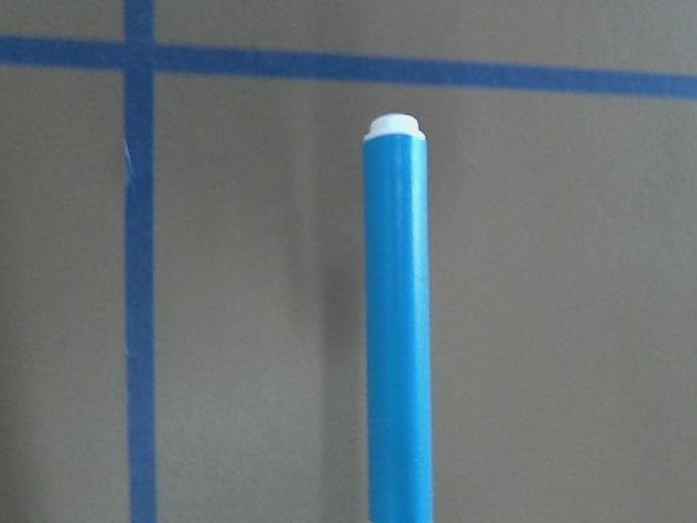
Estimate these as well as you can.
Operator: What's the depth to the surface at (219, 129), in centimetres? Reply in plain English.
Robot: In camera coordinates, the surface at (219, 129) has a depth of 22.9 cm.
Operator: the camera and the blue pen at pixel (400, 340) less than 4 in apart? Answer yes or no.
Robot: no
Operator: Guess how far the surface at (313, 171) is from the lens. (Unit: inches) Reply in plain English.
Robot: Along the camera's viewing axis, the surface at (313, 171) is 9.4 in out.
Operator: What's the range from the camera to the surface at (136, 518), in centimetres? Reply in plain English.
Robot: Relative to the camera, the surface at (136, 518) sits at a depth of 24.3 cm.
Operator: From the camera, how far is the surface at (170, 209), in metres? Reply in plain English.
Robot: Measured from the camera, the surface at (170, 209) is 0.229 m away.
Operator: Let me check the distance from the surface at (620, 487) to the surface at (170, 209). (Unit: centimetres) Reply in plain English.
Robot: From the surface at (620, 487) to the surface at (170, 209) it is 23.6 cm.
